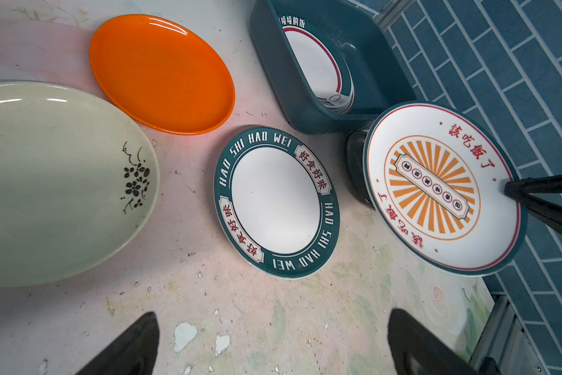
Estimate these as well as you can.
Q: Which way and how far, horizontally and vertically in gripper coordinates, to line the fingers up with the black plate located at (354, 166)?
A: 143 mm to the right, 66 mm down
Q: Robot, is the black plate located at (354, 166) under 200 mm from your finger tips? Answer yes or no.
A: no
